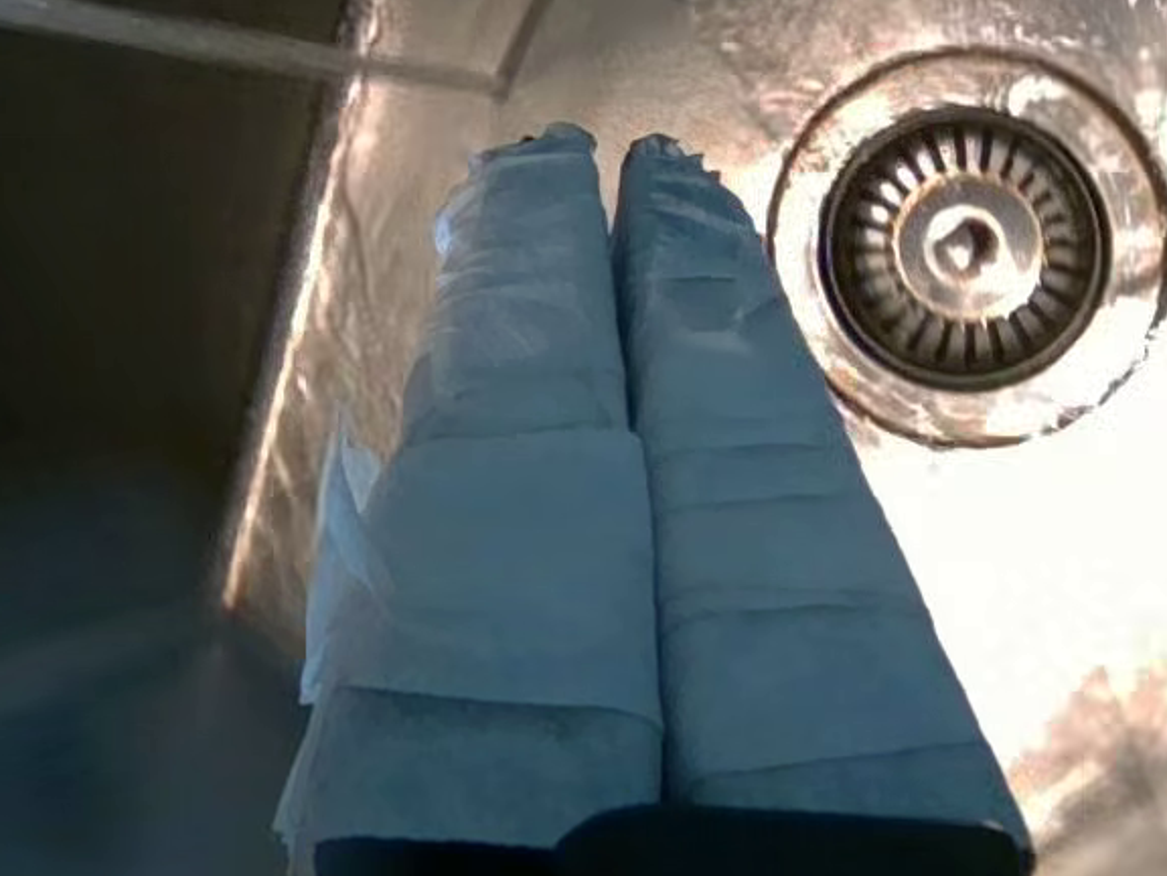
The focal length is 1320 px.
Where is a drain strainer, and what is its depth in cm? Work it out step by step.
Pixel: (967, 236)
Endpoints: (888, 67), (1065, 422)
Span in the image = sqrt((1065 - 888)^2 + (422 - 67)^2) = 397 px
Actual span: about 11.7 cm
Depth = focal length * actual span / span in the image = 1320 * 11.7 / 397 = 38.9 cm
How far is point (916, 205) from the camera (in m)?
0.399
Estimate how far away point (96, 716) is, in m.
0.496
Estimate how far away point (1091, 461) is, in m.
0.375
